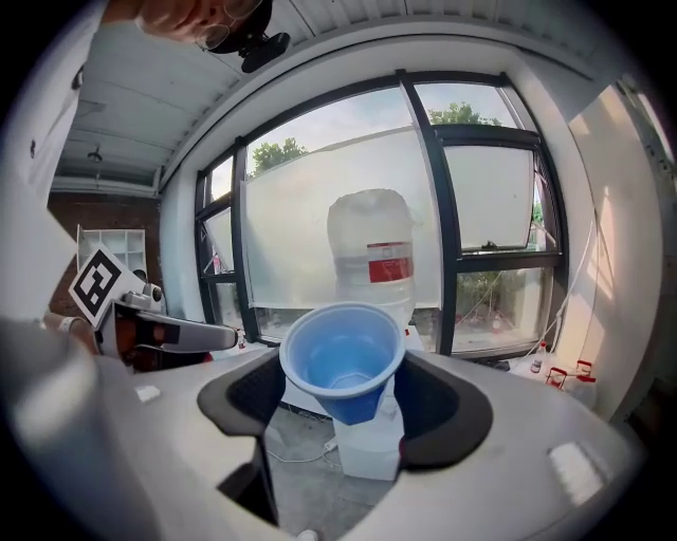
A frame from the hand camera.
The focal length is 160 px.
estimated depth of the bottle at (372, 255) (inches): 15.3
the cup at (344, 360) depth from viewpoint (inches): 4.3
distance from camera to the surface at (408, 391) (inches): 2.7
